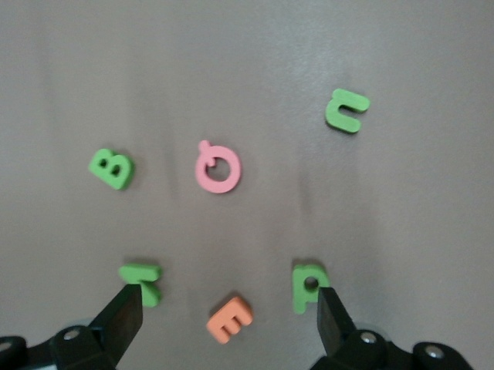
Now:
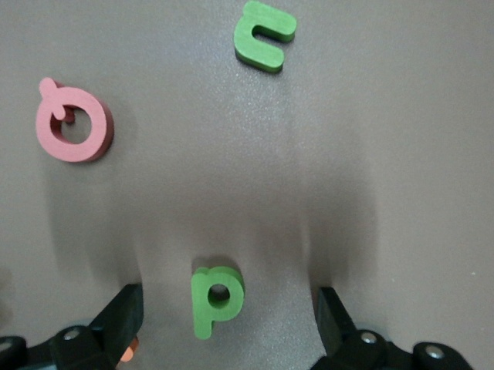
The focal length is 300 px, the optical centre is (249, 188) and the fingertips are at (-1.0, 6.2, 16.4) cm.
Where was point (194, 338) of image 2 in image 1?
[292, 313]
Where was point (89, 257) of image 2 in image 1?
[223, 254]
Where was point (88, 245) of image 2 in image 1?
[223, 246]
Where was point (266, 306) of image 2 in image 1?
[344, 294]
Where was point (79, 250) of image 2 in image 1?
[216, 250]
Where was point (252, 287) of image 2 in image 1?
[334, 280]
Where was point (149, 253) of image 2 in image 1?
[264, 253]
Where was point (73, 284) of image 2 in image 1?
[212, 271]
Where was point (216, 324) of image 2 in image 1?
[308, 304]
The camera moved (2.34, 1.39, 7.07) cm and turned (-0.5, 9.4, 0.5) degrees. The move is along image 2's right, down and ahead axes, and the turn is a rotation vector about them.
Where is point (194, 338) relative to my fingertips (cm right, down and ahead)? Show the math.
In image 1: (292, 313)
Lens distortion: small
Corrected for the turn = (292, 313) rotated by (0.5, -9.4, -0.5) degrees = (243, 309)
Shift in x = 243 - 194 = 49 px
Pixels from centre = 243 - 249 = -6 px
Depth = (focal length * move right - pixels from centre * move ahead) / shift = (300 * 2.34 - (-6) * 7.07) / 49 = (702 - (-42.42)) / 49 = 744.42 / 49 = 15.2 cm
Right of the camera = (x - centre x) * depth / focal length = (194 - 249) * 15.2 / 300 = -2.8 cm
Down from the camera = (y - centre y) * depth / focal length = (338 - 188) * 15.2 / 300 = 7.6 cm
From the fingertips = (right, down, depth) - fingertips = (-2.8, 7.6, 15.2) - (-1.0, 6.2, 16.4) = (-1.8, 1.4, -1.2) cm
Is that point where the fingertips would close? maybe
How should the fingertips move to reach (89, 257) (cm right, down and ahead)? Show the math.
In image 1: (223, 254)
Lens distortion: small
Corrected for the turn = (223, 254) rotated by (0.5, -9.4, -0.5) degrees = (173, 254)
Shift in x = 173 - 89 = 84 px
Pixels from centre = 173 - 249 = -76 px
Depth = (focal length * move right - pixels from centre * move ahead) / shift = (300 * 2.34 - (-76) * 7.07) / 84 = (702 - (-537.32)) / 84 = 1239.32 / 84 = 14.8 cm
Right of the camera = (x - centre x) * depth / focal length = (89 - 249) * 14.8 / 300 = -7.9 cm
Down from the camera = (y - centre y) * depth / focal length = (257 - 188) * 14.8 / 300 = 3.4 cm
From the fingertips = (right, down, depth) - fingertips = (-7.9, 3.4, 14.8) - (-1.0, 6.2, 16.4) = (-6.9, -2.8, -1.6) cm
Is that point where the fingertips would close? no
